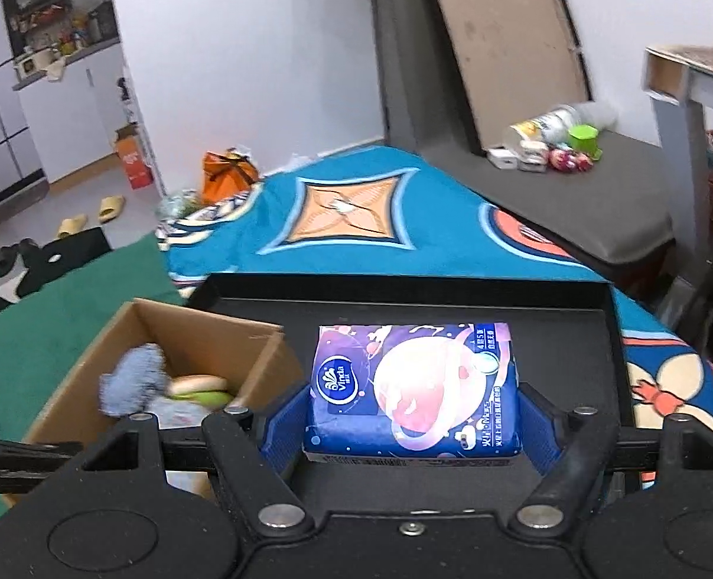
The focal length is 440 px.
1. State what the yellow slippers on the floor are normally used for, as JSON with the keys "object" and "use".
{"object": "slippers", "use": "worn on the feet indoors"}
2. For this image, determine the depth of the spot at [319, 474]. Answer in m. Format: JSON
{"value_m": 0.287}
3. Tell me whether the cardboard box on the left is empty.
No, it has items inside.
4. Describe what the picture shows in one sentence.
A black gripper holds a purple and blue Vinda pack over a black tray, with an open cardboard box to the left and a colourful patterned cloth behind.
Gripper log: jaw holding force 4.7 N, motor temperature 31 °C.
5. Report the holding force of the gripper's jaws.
The gripper's jaw holding force is 4.7 N.
